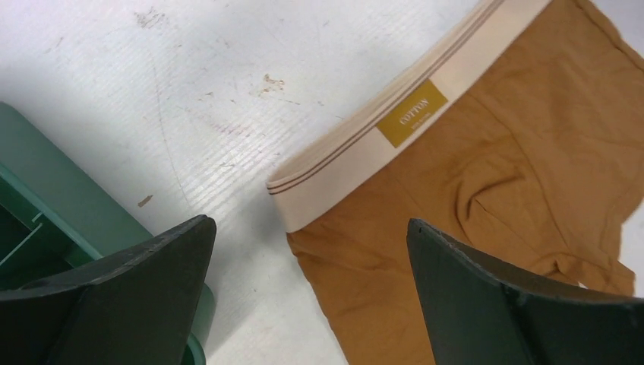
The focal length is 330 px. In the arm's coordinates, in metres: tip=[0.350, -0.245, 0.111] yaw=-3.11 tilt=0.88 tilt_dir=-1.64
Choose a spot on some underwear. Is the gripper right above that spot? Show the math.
Underwear: pixel (490, 148)
Where the gripper would land: (298, 207)
Offset right in the picture ≈ 0.153 m
Offset up in the picture ≈ 0.045 m
Picture right, in the arm's axes = (cos(yaw), sin(yaw)) = (cos(-3.11), sin(-3.11)) = (-1.000, -0.032)
Picture up, in the arm's axes = (-sin(yaw), cos(yaw)) = (0.032, -1.000)
Move = offset right * picture right + offset up * picture up = 0.153 * (-1.000, -0.032) + 0.045 * (0.032, -1.000) = (-0.152, -0.050) m
Target = tip + move = (0.350, -0.245) + (-0.152, -0.050) = (0.198, -0.295) m
Distance to move = sqrt((-0.152)^2 + (-0.050)^2) = 0.160 m
Lined up (within 0.02 m)? 0.160 >= 0.02, so no
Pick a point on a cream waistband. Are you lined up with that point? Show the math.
Cream waistband: pixel (327, 170)
Where the gripper would land: (298, 207)
Offset right in the picture ≈ 0.022 m
Offset up in the picture ≈ 0.027 m
Picture right, in the arm's axes = (cos(yaw), sin(yaw)) = (cos(-3.11), sin(-3.11)) = (-1.000, -0.032)
Picture up, in the arm's axes = (-sin(yaw), cos(yaw)) = (0.032, -1.000)
Move = offset right * picture right + offset up * picture up = 0.022 * (-1.000, -0.032) + 0.027 * (0.032, -1.000) = (-0.021, -0.028) m
Target = tip + move = (0.350, -0.245) + (-0.021, -0.028) = (0.329, -0.273) m
Distance to move = sqrt((-0.021)^2 + (-0.028)^2) = 0.035 m
Lined up (within 0.02 m)? 0.035 >= 0.02, so no
